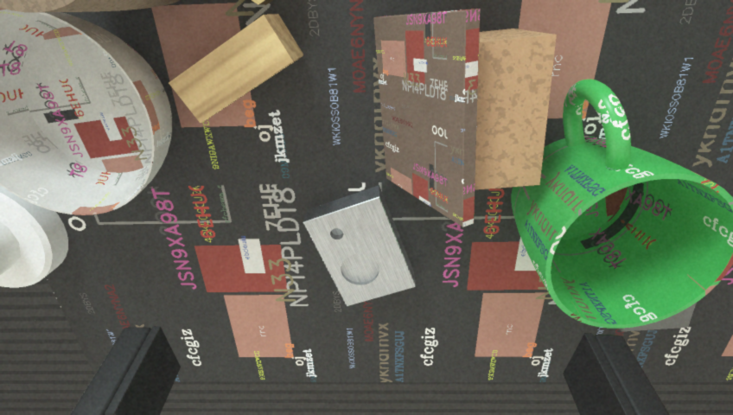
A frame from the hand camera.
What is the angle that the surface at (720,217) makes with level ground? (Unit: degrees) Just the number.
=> 90
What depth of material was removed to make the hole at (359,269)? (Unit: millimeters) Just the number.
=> 3
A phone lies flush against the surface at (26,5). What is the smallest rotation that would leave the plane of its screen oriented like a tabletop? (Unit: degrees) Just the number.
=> 0
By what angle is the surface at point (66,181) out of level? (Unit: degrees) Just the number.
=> 74
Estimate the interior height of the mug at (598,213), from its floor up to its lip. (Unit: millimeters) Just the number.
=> 80
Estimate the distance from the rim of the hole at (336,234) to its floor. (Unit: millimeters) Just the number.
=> 6
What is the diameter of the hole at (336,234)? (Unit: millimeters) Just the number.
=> 9
